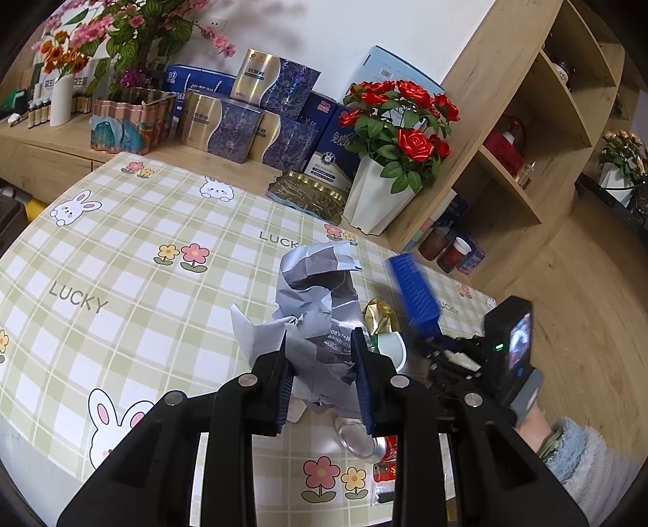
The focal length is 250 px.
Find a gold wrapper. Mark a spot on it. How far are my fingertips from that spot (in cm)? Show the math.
Where the fingertips would meet: at (321, 334), depth: about 13.1 cm
Gold wrapper: at (381, 319), depth: about 29.3 cm
Ahead = object depth - fingertip depth = 29.3 - 13.1 = 16.2 cm
Right of the fingertips: about 7.2 cm
Down from the fingertips: about 2.5 cm
Distance = sqrt(ahead^2 + right^2 + down^2) = sqrt(16.2^2 + 7.2^2 + 2.5^2) = 17.9 cm
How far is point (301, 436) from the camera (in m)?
0.218
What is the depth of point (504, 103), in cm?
36.2
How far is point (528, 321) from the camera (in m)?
0.187
